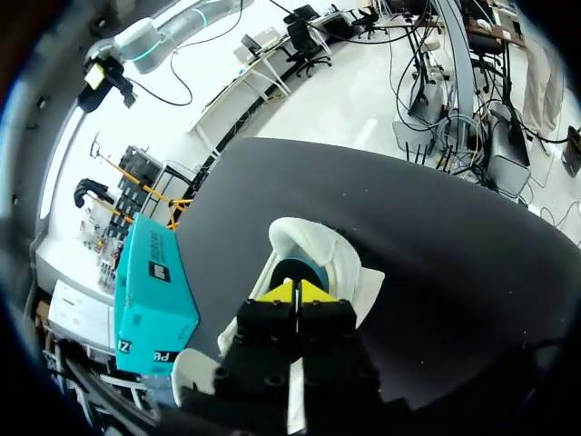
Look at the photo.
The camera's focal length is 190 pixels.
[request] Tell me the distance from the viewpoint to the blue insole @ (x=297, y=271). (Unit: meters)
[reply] 0.132 meters
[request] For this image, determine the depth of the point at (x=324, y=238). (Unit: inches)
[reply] 5.0 inches
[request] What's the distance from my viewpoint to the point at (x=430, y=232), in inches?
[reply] 6.5 inches
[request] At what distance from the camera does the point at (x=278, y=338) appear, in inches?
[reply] 2.6 inches
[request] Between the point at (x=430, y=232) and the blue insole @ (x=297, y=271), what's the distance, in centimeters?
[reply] 14.9 centimeters
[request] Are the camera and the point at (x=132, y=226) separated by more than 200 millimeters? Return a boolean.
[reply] True
